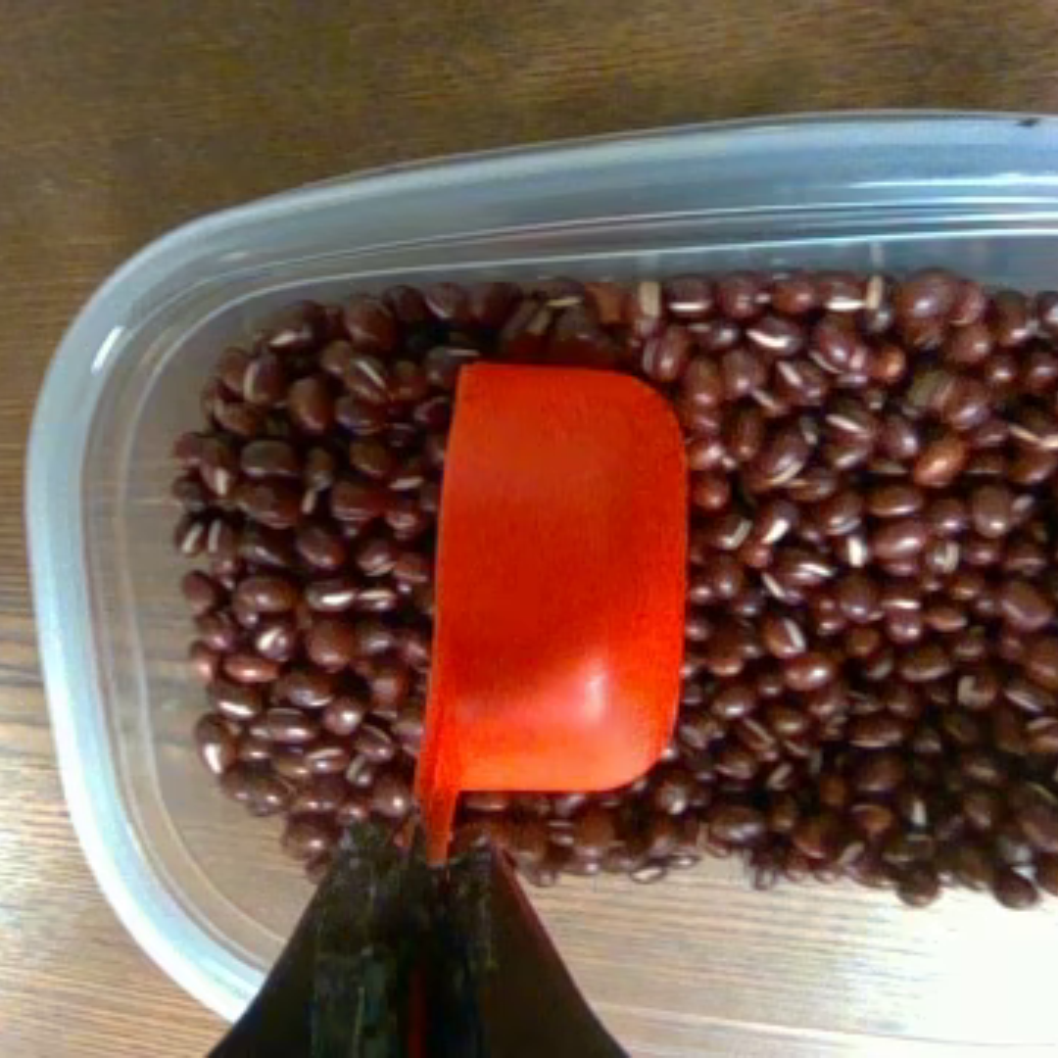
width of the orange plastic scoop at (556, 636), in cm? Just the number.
3.1
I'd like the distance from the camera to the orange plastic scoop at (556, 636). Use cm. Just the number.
11.4
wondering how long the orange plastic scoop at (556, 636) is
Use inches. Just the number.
2.1
